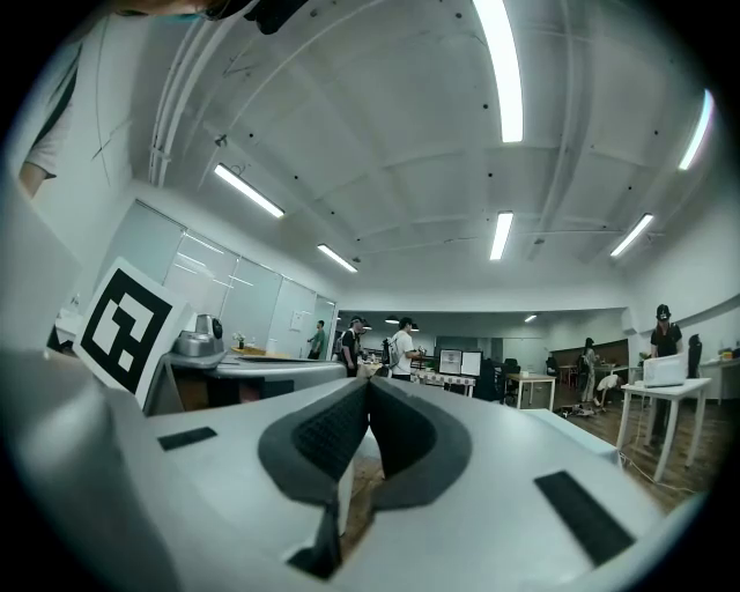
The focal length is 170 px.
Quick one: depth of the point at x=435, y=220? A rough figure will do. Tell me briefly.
That's 319 centimetres.
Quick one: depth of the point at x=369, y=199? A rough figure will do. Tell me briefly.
That's 300 centimetres.
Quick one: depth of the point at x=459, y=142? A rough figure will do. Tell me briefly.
That's 167 centimetres.
